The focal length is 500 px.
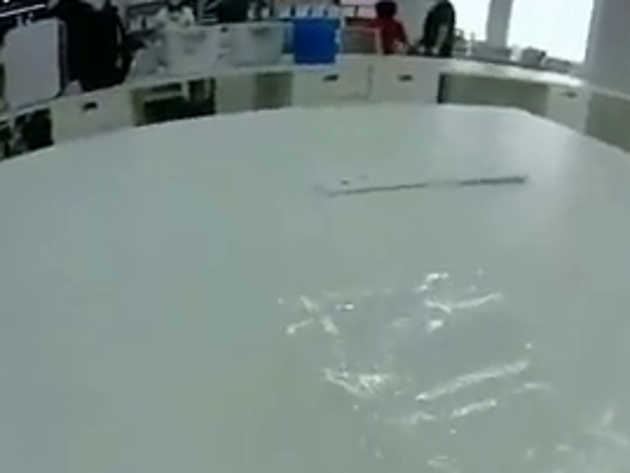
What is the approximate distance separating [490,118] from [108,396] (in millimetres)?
1045

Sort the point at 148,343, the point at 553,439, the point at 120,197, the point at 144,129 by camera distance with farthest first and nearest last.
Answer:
the point at 144,129 > the point at 120,197 > the point at 148,343 > the point at 553,439

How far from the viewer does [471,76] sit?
8.936ft

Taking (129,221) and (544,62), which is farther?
(544,62)

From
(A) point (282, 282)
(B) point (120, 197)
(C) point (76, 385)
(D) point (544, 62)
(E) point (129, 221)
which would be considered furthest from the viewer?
(D) point (544, 62)

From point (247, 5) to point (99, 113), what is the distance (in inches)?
156.20

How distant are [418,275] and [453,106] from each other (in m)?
0.909

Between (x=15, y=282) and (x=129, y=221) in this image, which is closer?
(x=15, y=282)

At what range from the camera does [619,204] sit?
590 mm

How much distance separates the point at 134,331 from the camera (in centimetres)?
33.7

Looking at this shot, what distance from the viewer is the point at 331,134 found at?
0.855 metres

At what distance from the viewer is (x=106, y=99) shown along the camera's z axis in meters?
2.089

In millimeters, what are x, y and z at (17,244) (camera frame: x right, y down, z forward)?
(-351, -15, 508)

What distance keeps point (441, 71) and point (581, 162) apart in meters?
1.920

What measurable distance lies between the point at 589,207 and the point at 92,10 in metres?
2.471

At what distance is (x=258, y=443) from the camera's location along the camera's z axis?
9.36 inches

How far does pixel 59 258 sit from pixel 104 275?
0.082 metres

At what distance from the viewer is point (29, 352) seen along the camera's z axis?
0.320 m

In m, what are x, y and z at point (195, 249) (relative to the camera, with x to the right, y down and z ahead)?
(-0.111, 0.008, 0.452)

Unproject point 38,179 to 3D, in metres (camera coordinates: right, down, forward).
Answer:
(-0.475, -0.125, 0.753)

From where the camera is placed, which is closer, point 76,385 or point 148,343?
point 76,385

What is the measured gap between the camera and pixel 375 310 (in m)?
0.350

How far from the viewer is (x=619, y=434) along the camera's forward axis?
0.225 metres
